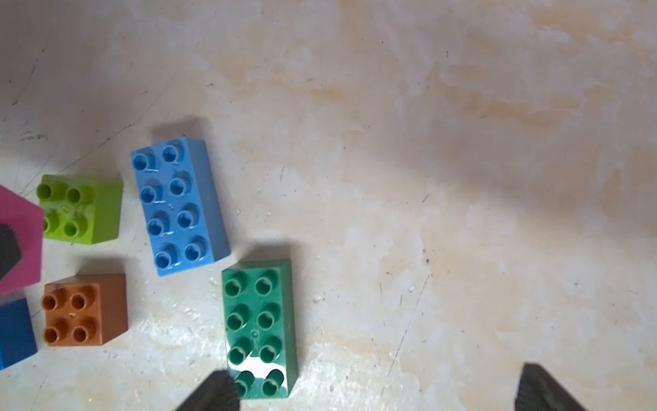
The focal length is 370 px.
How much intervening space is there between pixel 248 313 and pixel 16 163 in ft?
0.549

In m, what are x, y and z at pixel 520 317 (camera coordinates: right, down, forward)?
(0.108, 0.058, 0.201)

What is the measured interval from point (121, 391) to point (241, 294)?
0.102 m

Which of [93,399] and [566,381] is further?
[93,399]

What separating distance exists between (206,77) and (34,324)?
174 millimetres

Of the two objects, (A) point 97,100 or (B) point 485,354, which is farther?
(A) point 97,100

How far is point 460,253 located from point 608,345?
9.4cm

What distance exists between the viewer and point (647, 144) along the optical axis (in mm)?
185

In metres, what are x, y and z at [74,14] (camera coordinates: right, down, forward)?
(-0.148, -0.105, 0.233)

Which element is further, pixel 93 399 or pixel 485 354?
pixel 93 399

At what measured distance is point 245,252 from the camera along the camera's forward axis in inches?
8.85

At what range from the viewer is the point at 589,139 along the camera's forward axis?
190 millimetres

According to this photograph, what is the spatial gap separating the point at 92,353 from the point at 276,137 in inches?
6.44

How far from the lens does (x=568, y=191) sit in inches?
7.62

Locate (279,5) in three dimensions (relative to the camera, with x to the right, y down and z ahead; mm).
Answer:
(-27, -107, 214)

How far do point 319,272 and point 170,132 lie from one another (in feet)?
0.382

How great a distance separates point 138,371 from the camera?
239 millimetres

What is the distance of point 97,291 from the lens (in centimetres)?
22.1

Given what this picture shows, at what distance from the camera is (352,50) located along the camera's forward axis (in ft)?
0.683

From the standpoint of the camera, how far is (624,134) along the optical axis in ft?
0.614

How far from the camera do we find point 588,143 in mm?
190
